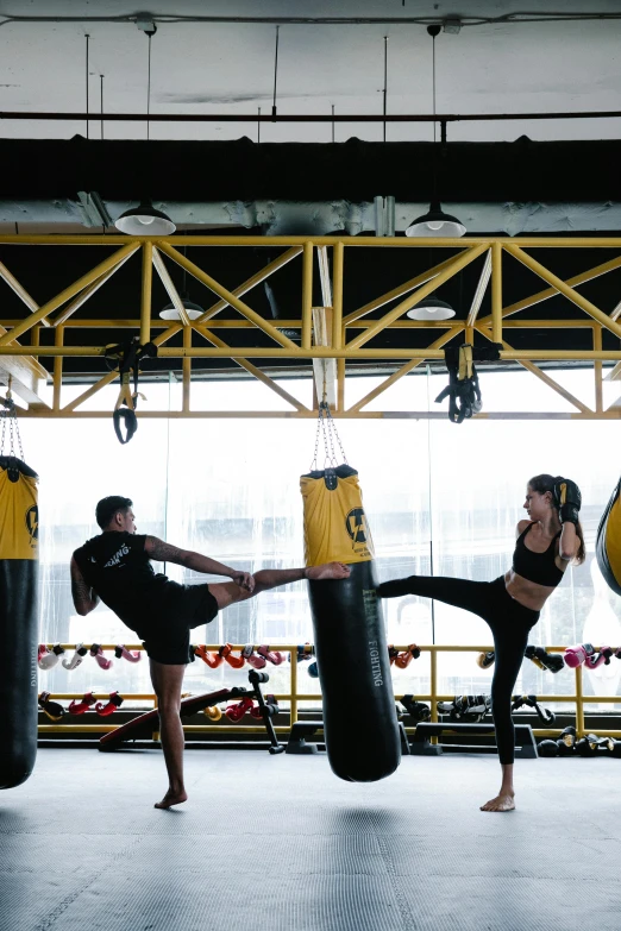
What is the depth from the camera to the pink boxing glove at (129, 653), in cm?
865.6
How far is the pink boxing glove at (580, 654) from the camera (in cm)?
798.4
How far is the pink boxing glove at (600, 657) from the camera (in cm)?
825.8
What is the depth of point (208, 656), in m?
8.391
